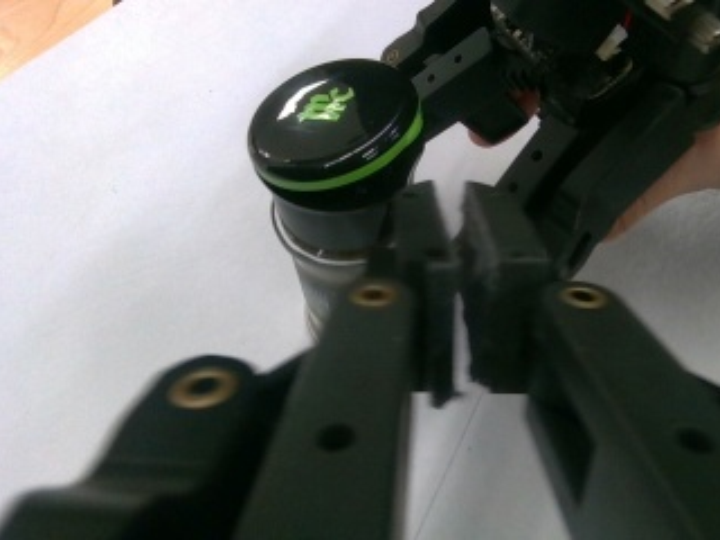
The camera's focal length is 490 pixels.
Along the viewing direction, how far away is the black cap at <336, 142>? approximately 110 millimetres
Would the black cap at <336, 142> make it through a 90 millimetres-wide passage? yes
